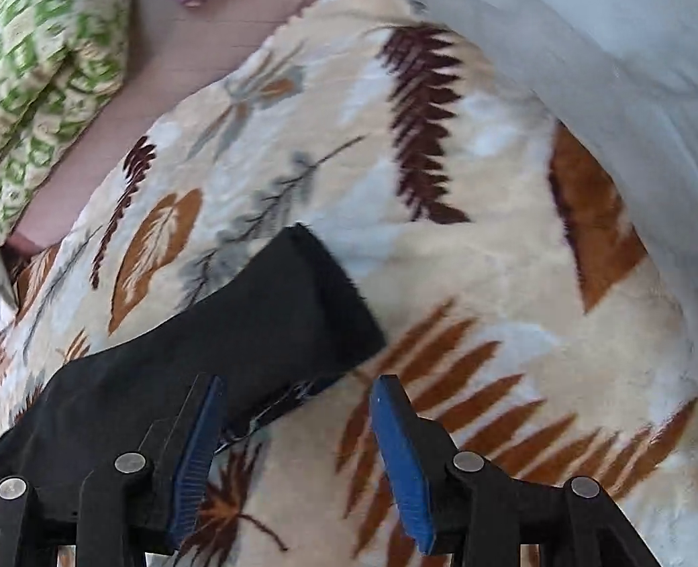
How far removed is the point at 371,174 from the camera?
26.6cm

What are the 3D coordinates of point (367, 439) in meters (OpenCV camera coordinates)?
(0.011, 0.078, 0.196)

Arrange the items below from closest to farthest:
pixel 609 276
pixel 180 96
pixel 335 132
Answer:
pixel 609 276, pixel 335 132, pixel 180 96

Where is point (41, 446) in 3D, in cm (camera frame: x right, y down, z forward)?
(-31.5, 17.7, 32.0)

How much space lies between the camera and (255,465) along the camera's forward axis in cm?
22.2

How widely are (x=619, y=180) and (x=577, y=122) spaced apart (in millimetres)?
34

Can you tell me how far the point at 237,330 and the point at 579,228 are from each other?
19.6cm

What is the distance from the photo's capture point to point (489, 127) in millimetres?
233

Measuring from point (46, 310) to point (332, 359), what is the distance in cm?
52.5

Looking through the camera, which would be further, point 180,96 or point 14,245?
point 14,245

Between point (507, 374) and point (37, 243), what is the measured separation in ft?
2.468

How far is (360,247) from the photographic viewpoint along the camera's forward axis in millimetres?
247

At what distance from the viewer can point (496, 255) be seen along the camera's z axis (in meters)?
0.201

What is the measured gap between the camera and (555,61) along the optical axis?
14.7 cm

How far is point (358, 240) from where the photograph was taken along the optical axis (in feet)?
0.820

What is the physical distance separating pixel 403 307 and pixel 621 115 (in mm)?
143

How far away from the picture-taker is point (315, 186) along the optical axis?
28.8 centimetres

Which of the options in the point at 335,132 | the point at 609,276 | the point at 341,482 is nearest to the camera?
the point at 609,276

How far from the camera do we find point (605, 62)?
0.114m

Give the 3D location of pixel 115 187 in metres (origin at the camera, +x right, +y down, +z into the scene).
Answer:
(-0.327, -0.137, 0.506)

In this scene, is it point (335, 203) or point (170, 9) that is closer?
point (335, 203)

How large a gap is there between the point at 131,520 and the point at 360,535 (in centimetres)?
14.4

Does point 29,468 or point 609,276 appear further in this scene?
point 29,468
